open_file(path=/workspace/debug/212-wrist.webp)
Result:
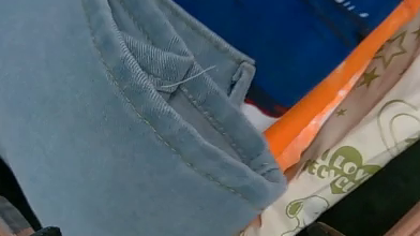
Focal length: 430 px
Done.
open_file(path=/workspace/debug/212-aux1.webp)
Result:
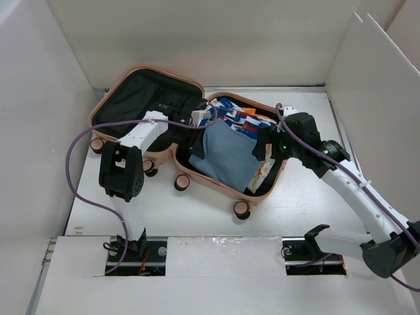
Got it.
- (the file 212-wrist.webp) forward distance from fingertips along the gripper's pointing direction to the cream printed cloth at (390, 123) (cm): 9
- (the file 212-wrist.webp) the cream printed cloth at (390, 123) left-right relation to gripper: right
